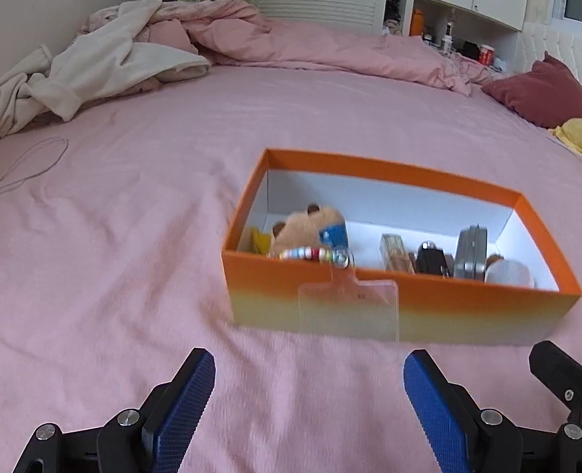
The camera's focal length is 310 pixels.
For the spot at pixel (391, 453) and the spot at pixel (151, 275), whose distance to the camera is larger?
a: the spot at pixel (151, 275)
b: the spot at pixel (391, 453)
a: the spot at pixel (151, 275)
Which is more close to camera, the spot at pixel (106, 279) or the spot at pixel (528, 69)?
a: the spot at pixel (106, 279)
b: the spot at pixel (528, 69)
a: the spot at pixel (106, 279)
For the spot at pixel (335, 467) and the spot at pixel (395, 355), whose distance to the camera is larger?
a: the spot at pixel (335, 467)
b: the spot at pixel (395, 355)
b: the spot at pixel (395, 355)
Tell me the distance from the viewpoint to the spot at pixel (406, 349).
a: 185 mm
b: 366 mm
a: 185 mm
